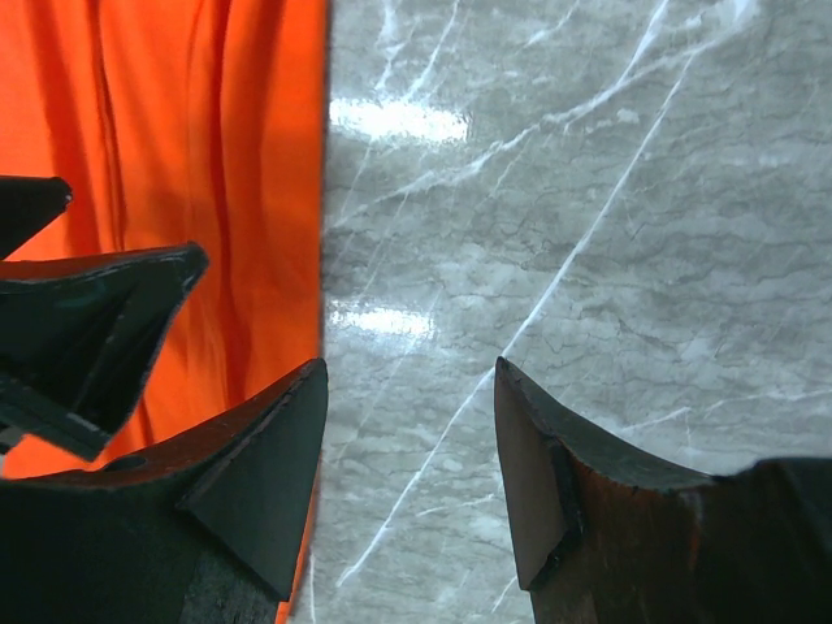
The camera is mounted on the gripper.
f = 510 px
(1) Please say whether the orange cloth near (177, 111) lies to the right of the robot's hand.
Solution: no
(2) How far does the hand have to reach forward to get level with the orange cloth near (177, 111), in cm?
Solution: 15.5cm
